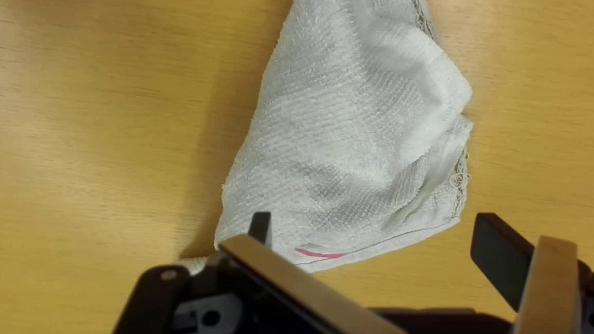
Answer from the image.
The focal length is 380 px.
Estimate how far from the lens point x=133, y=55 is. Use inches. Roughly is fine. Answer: 14 inches from the camera.
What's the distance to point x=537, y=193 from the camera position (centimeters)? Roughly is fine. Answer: I'd estimate 41 centimeters.
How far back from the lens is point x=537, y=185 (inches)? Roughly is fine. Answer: Maybe 16 inches.
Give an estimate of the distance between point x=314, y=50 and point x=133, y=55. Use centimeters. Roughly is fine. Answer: Around 18 centimeters.
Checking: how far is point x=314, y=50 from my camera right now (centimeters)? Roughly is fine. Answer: I'd estimate 29 centimeters.
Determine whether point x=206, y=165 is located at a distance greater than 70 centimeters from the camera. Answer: No.
